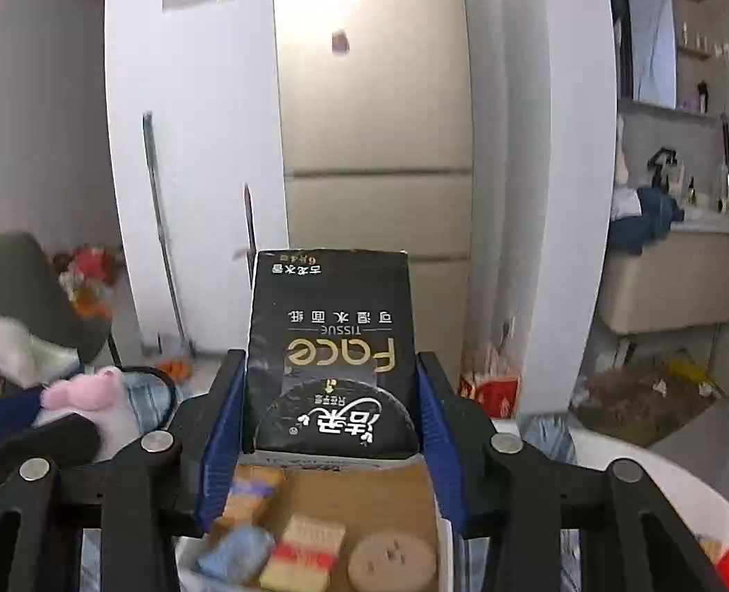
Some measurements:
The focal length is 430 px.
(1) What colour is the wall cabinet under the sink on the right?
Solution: The cabinet under the sink is beige.
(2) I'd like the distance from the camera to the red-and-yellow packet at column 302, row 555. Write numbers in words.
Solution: Three hundred forty-one millimetres
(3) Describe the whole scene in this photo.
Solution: A gripper holds up a pack above an open box with several items in it, inside a home. Behind it are white walls, a tall pale door or panel and a couple of thin poles leaning upright. A chair and some clutter are on the left, and a sink area is on the right.
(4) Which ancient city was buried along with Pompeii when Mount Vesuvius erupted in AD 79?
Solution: Herculaneum
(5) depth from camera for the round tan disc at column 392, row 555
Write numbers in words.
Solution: Three hundred fifty-two millimetres
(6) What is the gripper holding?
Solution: A black pack of tissues
